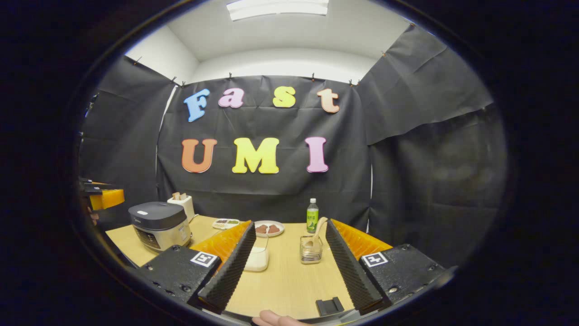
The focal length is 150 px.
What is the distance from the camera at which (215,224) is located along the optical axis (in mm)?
720

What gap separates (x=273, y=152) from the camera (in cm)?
110.6

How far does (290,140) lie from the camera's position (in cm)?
112.4

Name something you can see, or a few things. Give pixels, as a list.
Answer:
- wooden table [289,276]

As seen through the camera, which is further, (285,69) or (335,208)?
(285,69)

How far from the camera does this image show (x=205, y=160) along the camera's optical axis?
1002 millimetres

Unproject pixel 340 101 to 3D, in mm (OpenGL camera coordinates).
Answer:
(479, 696, -1160)

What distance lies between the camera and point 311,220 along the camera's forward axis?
716mm

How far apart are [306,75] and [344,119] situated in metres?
0.679

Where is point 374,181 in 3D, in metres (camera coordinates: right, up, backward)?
(0.676, -0.130, -1.006)

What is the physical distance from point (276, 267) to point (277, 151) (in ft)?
2.932

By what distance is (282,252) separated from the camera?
50.2cm

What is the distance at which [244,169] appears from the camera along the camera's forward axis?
1.062m

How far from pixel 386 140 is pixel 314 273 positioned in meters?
1.018

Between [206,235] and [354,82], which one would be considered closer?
[206,235]

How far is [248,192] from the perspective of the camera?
40.92 inches

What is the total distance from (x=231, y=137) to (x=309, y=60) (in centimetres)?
136.5

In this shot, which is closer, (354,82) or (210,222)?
(210,222)
